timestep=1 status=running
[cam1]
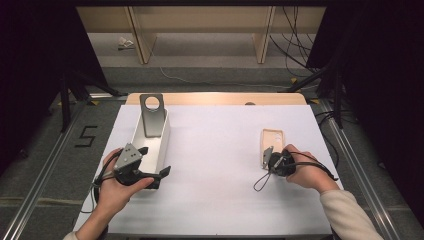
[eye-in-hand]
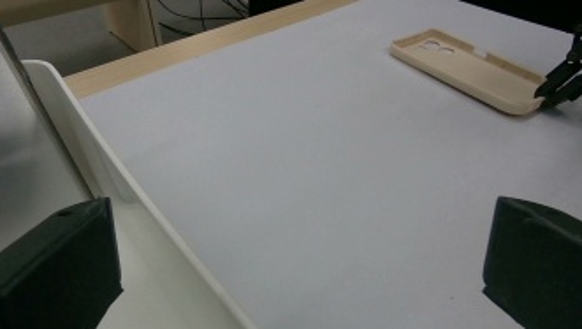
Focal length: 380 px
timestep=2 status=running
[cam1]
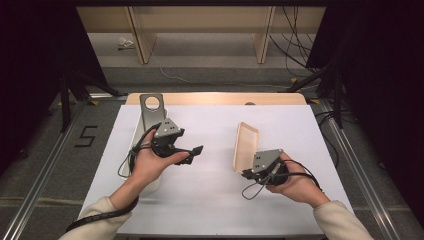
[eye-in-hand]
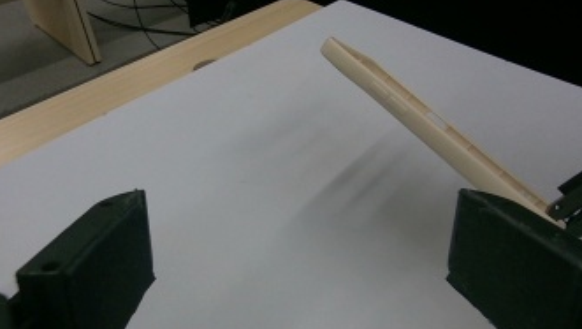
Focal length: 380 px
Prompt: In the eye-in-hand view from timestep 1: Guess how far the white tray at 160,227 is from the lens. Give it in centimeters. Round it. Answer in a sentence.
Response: Seen from the camera, the white tray at 160,227 lies at a depth of 14 cm.

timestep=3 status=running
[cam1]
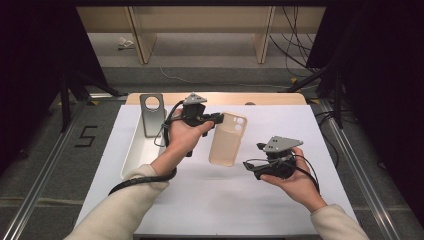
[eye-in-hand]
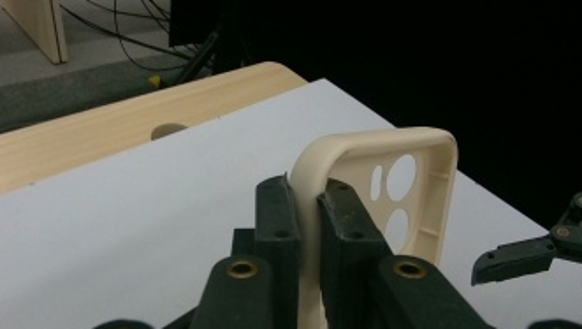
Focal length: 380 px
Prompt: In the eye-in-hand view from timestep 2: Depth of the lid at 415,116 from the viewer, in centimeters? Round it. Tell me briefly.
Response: The depth of the lid at 415,116 is 22 cm.

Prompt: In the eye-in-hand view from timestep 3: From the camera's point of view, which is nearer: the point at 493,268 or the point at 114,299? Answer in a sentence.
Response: Out of the point at 493,268 and the point at 114,299, closest to the camera is the point at 493,268.

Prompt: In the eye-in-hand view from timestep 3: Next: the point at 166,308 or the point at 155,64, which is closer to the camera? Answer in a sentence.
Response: When the point at 166,308 and the point at 155,64 are compared by distance to the camera, the closer is the point at 166,308.

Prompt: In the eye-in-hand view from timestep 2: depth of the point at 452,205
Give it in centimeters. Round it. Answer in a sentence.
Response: The picture puts the point at 452,205 at a depth of 32 cm.

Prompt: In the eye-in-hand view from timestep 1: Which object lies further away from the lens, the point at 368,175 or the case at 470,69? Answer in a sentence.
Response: Looking at the point at 368,175 and the case at 470,69, the one further back is the case at 470,69.

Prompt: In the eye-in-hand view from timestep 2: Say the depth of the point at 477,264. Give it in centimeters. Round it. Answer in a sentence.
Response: The camera sees the point at 477,264 at a depth of 9 cm.

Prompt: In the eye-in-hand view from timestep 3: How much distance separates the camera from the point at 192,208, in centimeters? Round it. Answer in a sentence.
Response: The camera is separated from the point at 192,208 by 33 cm.

